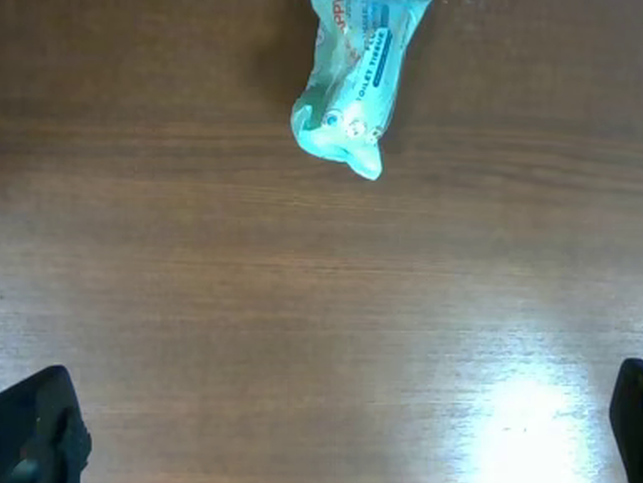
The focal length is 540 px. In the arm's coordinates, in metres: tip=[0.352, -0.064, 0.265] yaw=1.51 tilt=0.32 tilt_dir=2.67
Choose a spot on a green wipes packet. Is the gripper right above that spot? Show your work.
Green wipes packet: pixel (368, 2)
Going straight down, the gripper lands at: (292, 186)
Offset right in the image ≈ 0.043 m
Offset up in the image ≈ 0.112 m
Image right, in the arm's axes = (cos(yaw), sin(yaw)) = (cos(1.51), sin(1.51)) = (0.061, 0.998)
Image up, in the arm's axes = (-sin(yaw), cos(yaw)) = (-0.998, 0.061)
Move = offset right × image right + offset up × image up = 0.043 × (0.061, 0.998) + 0.112 × (-0.998, 0.061) = (-0.109, 0.050) m
New position = tip + move = (0.352, -0.064) + (-0.109, 0.050) = (0.243, -0.014) m
Length of the move = √((-0.109)² + 0.050²) = 0.120 m
Lined up (within 0.02 m)? 0.120 ≥ 0.02, so no
